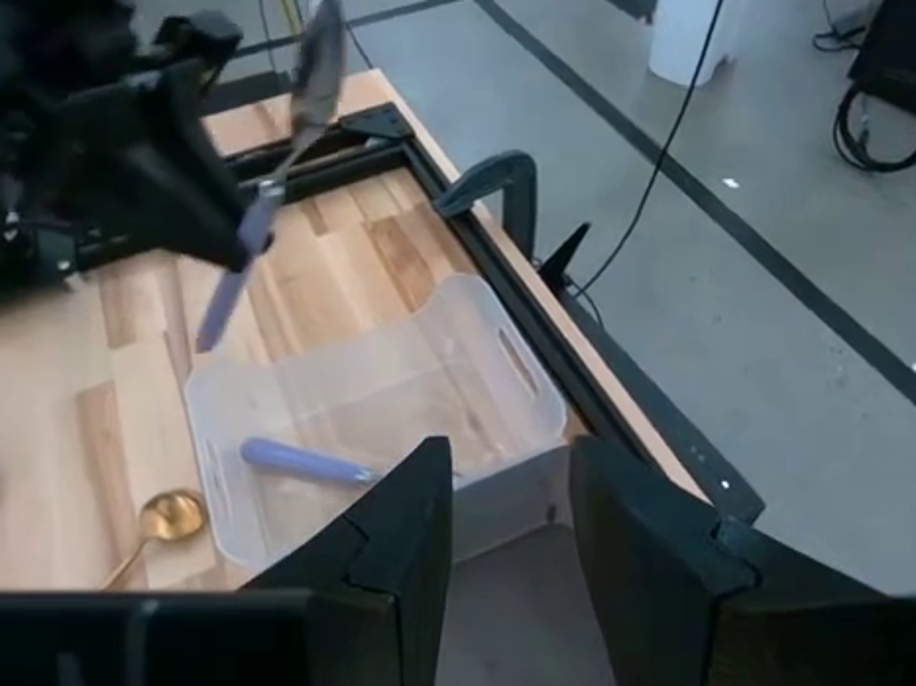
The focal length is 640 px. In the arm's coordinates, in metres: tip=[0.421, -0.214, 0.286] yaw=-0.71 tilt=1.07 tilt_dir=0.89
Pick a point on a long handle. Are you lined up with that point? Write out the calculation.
Long handle: at (120, 571)
Where the gripper would land if it went straight down: below the picture
Gap right in the picture ~ -0.232 m
Gap up in the picture ~ 0.093 m
Picture right, in the arm's axes = (cos(yaw), sin(yaw)) = (cos(-0.71), sin(-0.71)) = (0.758, -0.652)
Picture up, in the arm's axes = (-sin(yaw), cos(yaw)) = (0.652, 0.758)
Move = gap right * picture right + gap up * picture up = -0.232 * (0.758, -0.652) + 0.093 * (0.652, 0.758) = (-0.115, 0.222) m
Goal = tip + move = (0.421, -0.214) + (-0.115, 0.222) = (0.306, 0.008) m
Distance to move = sqrt((-0.115)**2 + 0.222**2) = 0.250 m
Lined up (within 0.02 m)? 0.250 >= 0.02, so no
